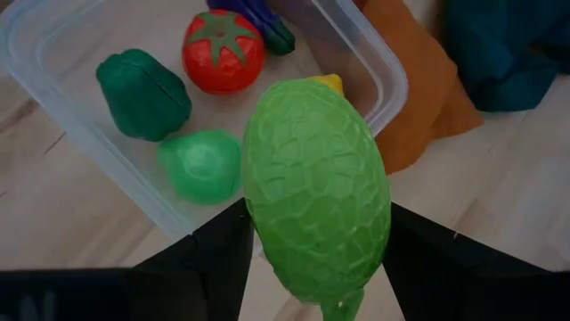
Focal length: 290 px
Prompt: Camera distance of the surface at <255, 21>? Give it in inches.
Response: 7.8

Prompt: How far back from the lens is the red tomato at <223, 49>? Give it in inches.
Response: 6.9

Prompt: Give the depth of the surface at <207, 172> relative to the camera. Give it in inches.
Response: 6.5

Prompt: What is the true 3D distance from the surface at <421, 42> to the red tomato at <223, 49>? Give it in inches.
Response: 5.4

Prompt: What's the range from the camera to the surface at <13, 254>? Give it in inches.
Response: 7.1

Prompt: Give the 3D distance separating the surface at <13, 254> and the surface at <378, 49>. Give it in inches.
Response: 10.4

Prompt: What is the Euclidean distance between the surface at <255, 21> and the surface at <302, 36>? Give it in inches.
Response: 1.8

